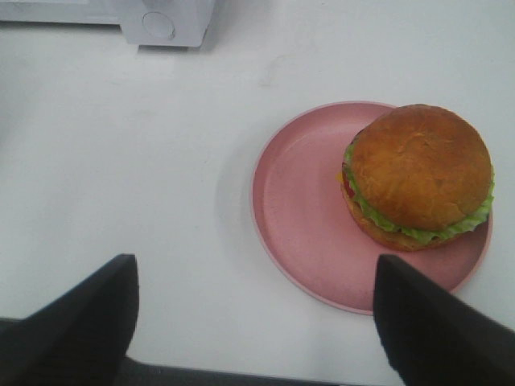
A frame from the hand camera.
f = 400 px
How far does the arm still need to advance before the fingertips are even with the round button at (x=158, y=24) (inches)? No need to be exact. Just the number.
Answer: 16
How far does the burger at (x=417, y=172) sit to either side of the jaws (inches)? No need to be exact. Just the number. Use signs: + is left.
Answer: -5
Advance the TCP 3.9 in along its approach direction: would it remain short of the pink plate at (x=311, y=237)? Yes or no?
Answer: yes
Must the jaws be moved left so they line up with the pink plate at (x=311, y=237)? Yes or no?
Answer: no
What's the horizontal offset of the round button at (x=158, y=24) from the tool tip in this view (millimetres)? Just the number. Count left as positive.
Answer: 105
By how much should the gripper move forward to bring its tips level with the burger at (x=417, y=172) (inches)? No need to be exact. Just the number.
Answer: 7
